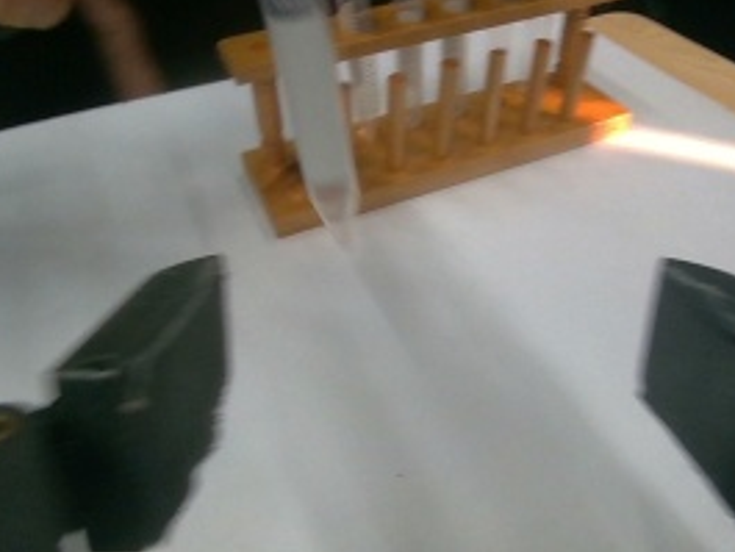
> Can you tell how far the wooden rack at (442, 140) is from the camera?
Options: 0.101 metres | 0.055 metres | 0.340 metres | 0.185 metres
0.340 metres
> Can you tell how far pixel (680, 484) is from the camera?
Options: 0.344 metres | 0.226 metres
0.226 metres
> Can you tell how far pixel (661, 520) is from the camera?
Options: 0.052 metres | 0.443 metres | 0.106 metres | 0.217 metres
0.217 metres
